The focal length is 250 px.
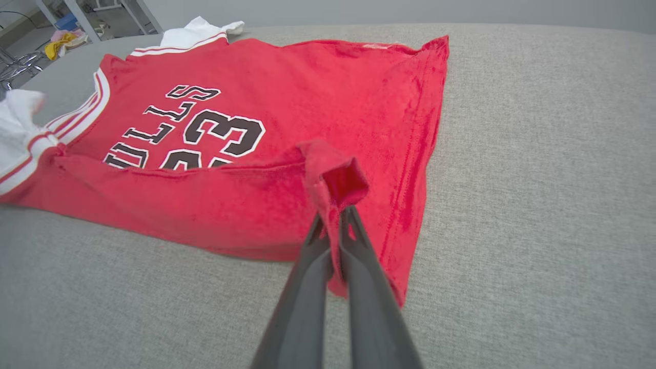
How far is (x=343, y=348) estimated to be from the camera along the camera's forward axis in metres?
0.140

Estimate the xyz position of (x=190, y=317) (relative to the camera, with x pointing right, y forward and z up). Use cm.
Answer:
(-8.9, 16.3, -8.8)

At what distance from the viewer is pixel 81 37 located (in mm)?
1189

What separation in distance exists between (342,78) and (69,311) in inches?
11.96

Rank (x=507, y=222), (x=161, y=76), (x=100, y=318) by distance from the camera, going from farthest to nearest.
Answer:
(x=161, y=76) > (x=100, y=318) > (x=507, y=222)

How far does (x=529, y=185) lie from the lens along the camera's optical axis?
165 mm

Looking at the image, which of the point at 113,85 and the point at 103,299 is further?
the point at 113,85

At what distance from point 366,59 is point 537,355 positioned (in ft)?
0.870

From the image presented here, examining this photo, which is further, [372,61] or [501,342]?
[372,61]

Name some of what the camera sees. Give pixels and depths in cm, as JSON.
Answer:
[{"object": "yellow cloth", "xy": [58, 44], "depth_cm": 116.9}, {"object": "T-shirt", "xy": [318, 93], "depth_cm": 24.0}]

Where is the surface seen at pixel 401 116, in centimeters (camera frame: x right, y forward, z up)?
(6.2, 20.8, 5.6)

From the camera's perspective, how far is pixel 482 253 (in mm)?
149

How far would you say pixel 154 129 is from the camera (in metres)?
0.256

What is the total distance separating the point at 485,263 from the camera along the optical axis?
0.146 m

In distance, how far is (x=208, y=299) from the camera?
6.55 inches

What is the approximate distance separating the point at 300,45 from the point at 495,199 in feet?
0.837

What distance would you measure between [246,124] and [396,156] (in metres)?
0.139

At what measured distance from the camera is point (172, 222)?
0.184 metres
